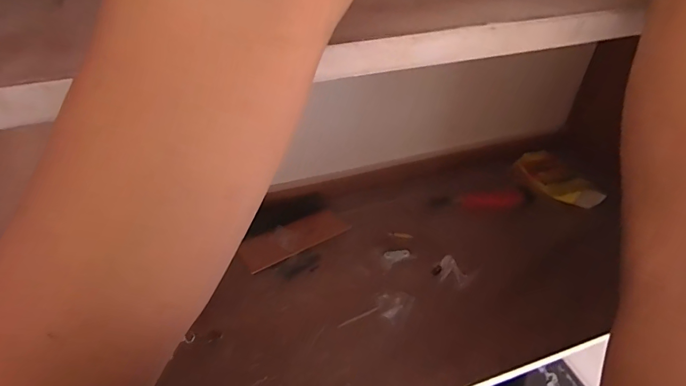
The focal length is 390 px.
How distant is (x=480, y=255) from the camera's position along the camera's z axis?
0.597 meters

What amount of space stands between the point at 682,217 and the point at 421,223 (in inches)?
19.49

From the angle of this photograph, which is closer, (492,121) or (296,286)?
(296,286)

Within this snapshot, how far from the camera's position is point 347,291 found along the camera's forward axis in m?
0.560

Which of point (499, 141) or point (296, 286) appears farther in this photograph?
point (499, 141)

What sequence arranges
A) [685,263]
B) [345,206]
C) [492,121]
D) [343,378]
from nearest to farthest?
[685,263], [343,378], [345,206], [492,121]

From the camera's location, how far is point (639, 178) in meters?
0.197

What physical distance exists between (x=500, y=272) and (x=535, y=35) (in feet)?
1.376

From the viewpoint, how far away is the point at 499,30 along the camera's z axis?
0.700 ft

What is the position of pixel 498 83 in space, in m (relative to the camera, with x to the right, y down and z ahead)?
(0.294, -0.207, 0.745)

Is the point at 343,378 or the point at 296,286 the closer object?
the point at 343,378

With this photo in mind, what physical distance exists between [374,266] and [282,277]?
0.137 meters

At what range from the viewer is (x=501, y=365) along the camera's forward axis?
18.85 inches

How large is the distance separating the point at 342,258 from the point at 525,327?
0.873 ft

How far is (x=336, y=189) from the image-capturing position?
743 millimetres

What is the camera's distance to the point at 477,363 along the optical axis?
1.587 feet

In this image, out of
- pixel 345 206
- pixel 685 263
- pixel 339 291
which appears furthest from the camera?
pixel 345 206

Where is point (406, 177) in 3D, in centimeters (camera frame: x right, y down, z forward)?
(12.8, -3.1, 79.5)

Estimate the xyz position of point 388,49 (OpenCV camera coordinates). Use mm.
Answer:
(22, -72, 197)

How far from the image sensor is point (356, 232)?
0.650 meters

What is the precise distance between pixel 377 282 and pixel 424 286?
0.068 meters

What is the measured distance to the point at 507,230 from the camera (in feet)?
2.081

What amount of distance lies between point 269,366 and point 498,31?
43.3 cm
